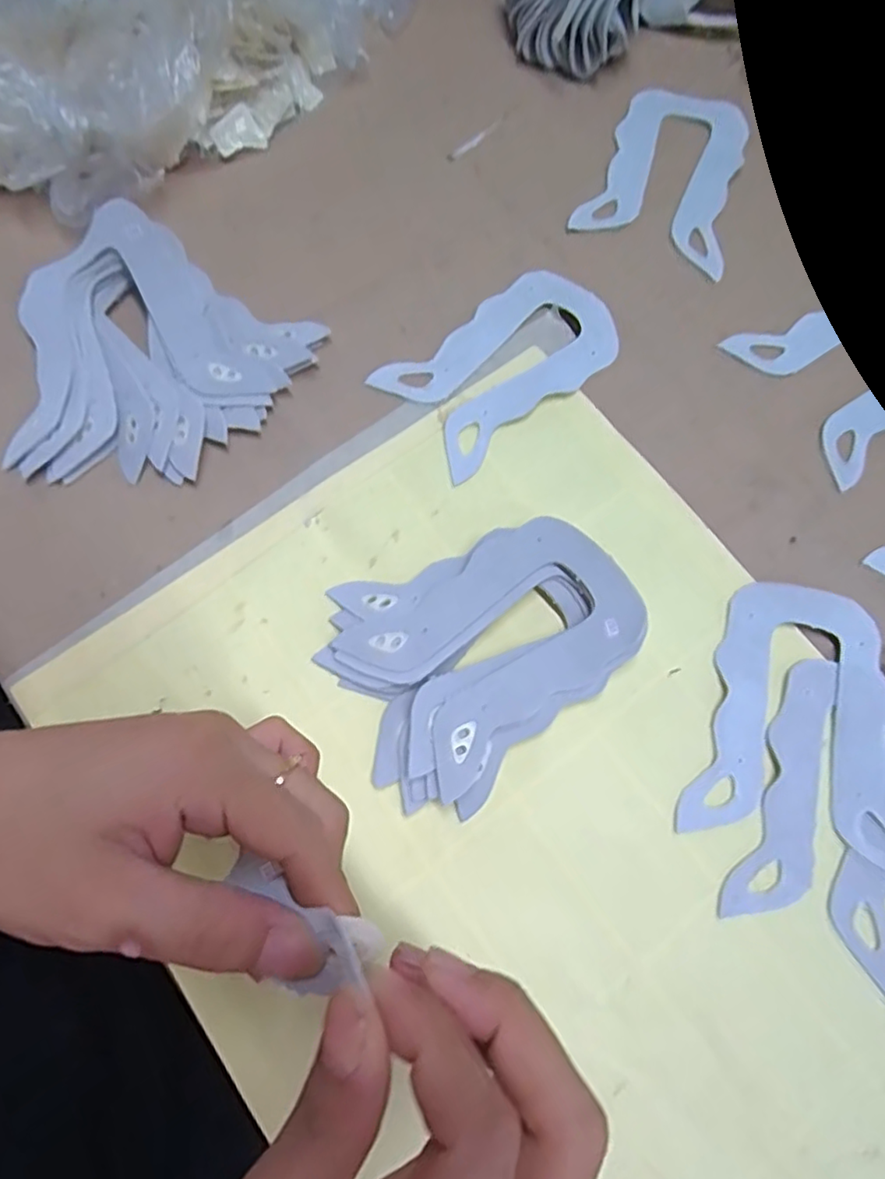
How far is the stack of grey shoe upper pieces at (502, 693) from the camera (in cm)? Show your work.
Edge pixels: (376, 743), (647, 613)
Actual size ≈ 13.9 cm
Size in pixels = √((647 - 376)² + (743 - 613)²) = 301 px
Focal length ≈ 620 px
Distance from the camera = focal length × actual size / size in pixels = 620 × 13.9 / 301 = 28.6 cm
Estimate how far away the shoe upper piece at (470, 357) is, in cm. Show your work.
Edge pixels: (443, 438), (606, 306)
Actual size ≈ 11.4 cm
Size in pixels = √((606 - 443)² + (438 - 306)²) = 210 px
Distance from the camera = focal length × actual size / size in pixels = 620 × 11.4 / 210 = 33.7 cm
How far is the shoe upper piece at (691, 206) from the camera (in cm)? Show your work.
Edge pixels: (734, 104), (681, 256)
Actual size ≈ 9.7 cm
Size in pixels = √((734 - 681)² + (256 - 104)²) = 161 px
Distance from the camera = focal length × actual size / size in pixels = 620 × 9.7 / 161 = 37.4 cm
